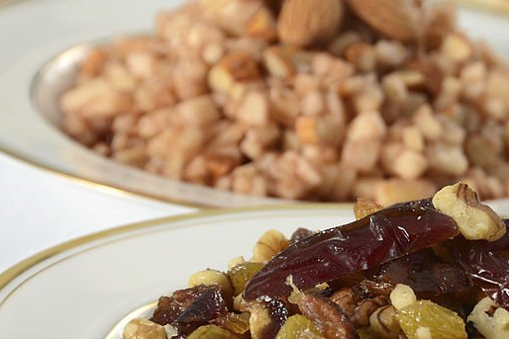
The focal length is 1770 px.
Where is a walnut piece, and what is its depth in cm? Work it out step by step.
Location: (468, 212)
Opposite edges: (440, 190), (500, 237)
Size in pixels = sqrt((500 - 440)^2 + (237 - 190)^2) = 76 px
Physical size ≈ 1.5 cm
Distance = focal length * physical size / size in pixels = 1770 * 1.5 / 76 = 34.9 cm
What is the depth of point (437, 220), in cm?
34.4
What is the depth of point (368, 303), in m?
0.345
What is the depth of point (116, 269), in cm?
38.5
